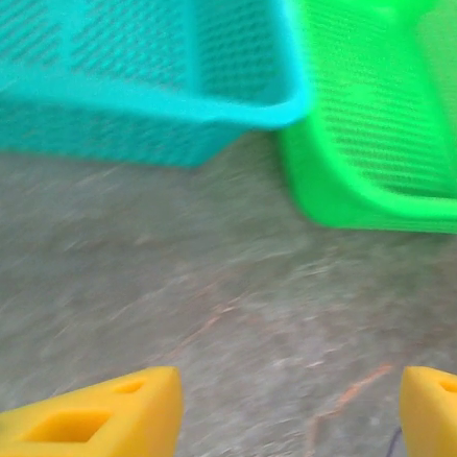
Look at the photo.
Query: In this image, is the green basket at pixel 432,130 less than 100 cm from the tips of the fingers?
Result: Yes.
